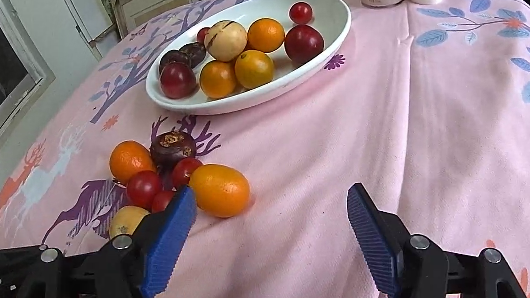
Q1. What depth would a depth sensor at the camera report for the cherry tomato at pixel (186, 167)?
A1. Roughly 0.191 metres from the viewpoint.

Q2. What depth would a depth sensor at the camera report for the white plate?
A2. Roughly 0.309 metres from the viewpoint.

Q3. What depth would a depth sensor at the camera report for the orange fruit at pixel (222, 192)?
A3. Roughly 0.163 metres from the viewpoint.

Q4. How wide is the orange fruit at pixel (222, 192), for grasping purposes?
A4. About 0.041 metres.

Q5. Measure how far the white plate at pixel (331, 13) and the orange fruit at pixel (222, 192) are from each other.
A5. Around 0.249 metres.

